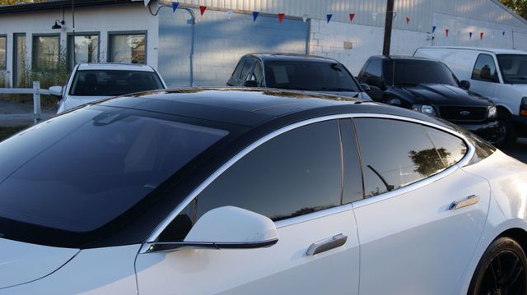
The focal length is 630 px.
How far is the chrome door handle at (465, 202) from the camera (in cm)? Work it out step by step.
Edges: (449, 207), (479, 197)
Real span ≈ 15.8 cm
Apparent span = √((479 − 449)² + (207 − 197)²) = 32 px
Distance from the camera = focal length × real span ÷ apparent span = 630 × 15.8 ÷ 32 = 311.1 cm
